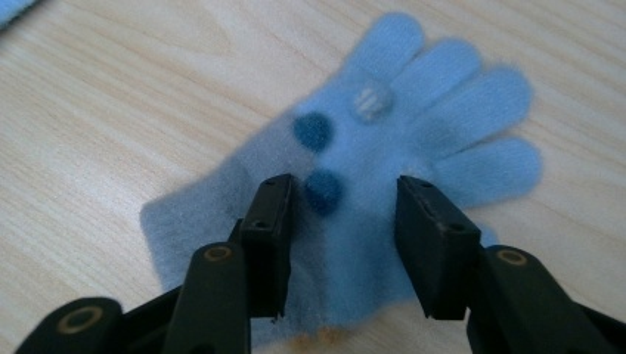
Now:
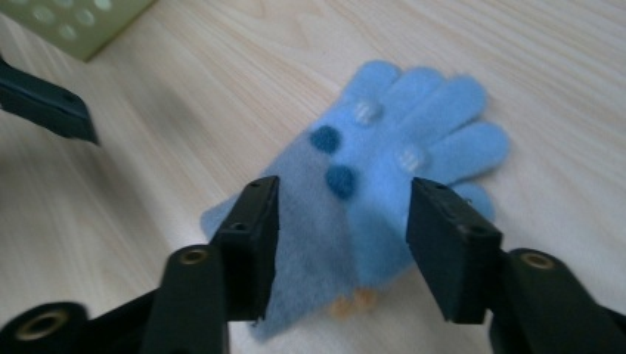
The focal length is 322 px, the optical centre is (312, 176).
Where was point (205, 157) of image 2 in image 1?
out of view
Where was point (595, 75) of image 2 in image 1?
out of view
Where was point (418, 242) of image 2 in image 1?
on the gripper
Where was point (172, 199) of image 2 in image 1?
out of view
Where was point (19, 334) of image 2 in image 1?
on the gripper
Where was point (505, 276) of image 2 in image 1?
on the gripper
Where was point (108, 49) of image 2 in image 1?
out of view
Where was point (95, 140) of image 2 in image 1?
out of view
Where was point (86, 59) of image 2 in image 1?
out of view
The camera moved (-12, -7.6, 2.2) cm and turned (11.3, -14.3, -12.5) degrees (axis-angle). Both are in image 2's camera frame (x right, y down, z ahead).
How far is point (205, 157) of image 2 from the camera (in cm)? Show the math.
Same point in image 1: out of view, so can't triangulate
Depth by eye ≈ 18.0 cm
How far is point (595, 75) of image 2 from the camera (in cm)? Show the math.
Same point in image 1: out of view, so can't triangulate
Depth by eye ≈ 13.8 cm
